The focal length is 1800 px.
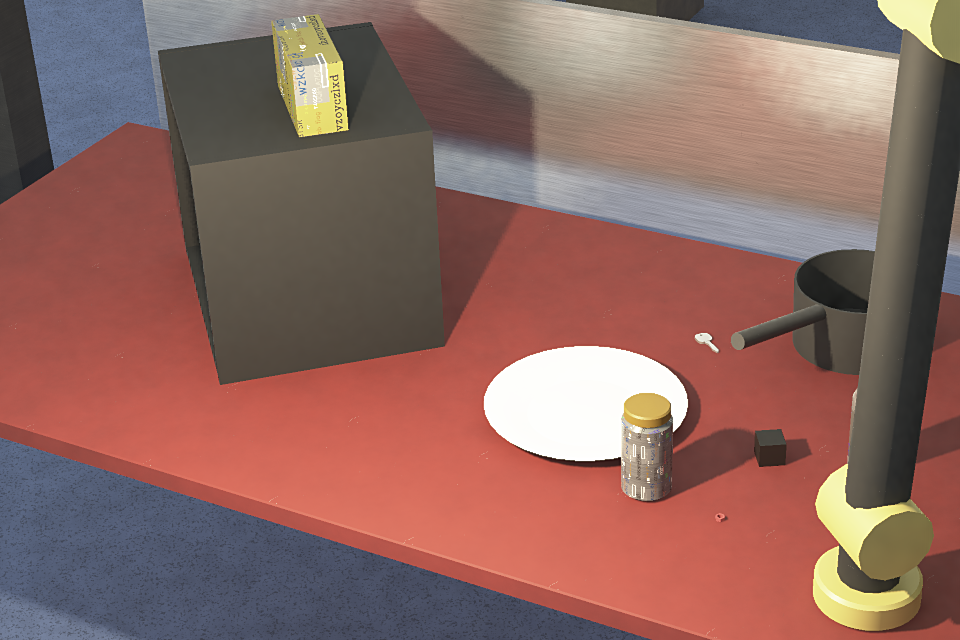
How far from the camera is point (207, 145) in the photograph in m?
2.274

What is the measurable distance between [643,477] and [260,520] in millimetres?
1194

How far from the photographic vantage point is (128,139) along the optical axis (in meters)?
3.055

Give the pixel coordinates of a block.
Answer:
(770, 448)

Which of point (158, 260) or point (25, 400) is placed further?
point (158, 260)

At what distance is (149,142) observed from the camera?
3042mm

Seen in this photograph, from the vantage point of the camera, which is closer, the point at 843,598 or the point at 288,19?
the point at 843,598

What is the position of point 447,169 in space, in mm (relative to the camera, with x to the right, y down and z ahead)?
(-53, -248, 2963)

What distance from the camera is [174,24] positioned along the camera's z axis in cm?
309.1

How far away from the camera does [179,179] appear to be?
263.5 cm

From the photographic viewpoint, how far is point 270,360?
239.4cm

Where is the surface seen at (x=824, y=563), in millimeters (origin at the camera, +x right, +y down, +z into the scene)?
(378, 267, 1977)

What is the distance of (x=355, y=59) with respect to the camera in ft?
8.168

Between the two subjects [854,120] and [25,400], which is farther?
[854,120]

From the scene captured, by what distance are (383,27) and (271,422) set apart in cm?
83.6

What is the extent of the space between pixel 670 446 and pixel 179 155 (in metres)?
0.917

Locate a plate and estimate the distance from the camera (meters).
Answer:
(575, 400), 2.323 meters

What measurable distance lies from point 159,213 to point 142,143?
0.868 feet

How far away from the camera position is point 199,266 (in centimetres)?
264.1
